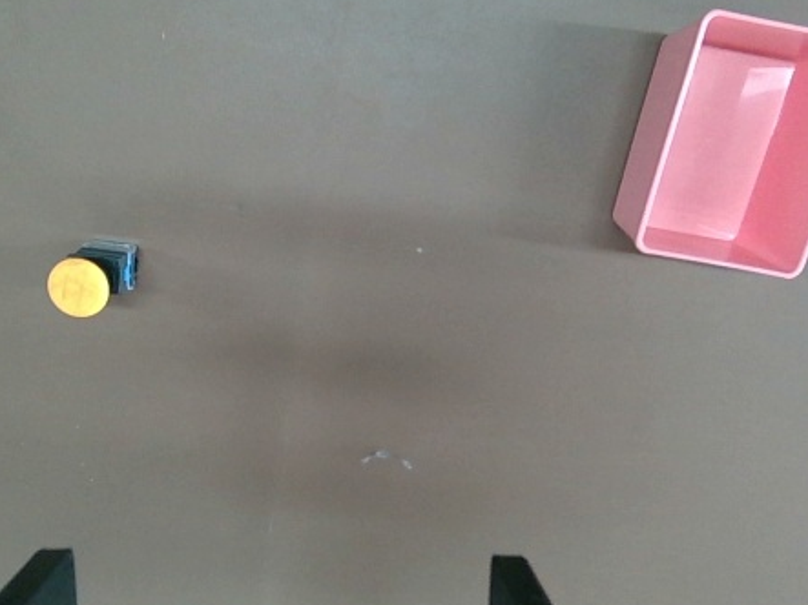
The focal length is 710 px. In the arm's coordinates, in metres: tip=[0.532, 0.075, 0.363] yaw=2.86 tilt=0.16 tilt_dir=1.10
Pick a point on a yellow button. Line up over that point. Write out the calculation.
Yellow button: pixel (79, 285)
Going straight down, the gripper lands at: (331, 259)
Error right in the image ≈ -0.159 m
Error up in the image ≈ 0.001 m
Image right, in the arm's axes = (cos(yaw), sin(yaw)) = (cos(2.86), sin(2.86)) = (-0.961, 0.278)
Image up, in the arm's axes = (-sin(yaw), cos(yaw)) = (-0.278, -0.961)
Move = error right × image right + error up × image up = -0.159 × (-0.961, 0.278) + 0.001 × (-0.278, -0.961) = (0.153, -0.045) m
Target = tip + move = (0.532, 0.075) + (0.153, -0.045) = (0.685, 0.030) m
Distance to move = √(0.153² + (-0.045)²) = 0.159 m
Lined up already (within 0.02 m)? 0.159 ≥ 0.02, so no
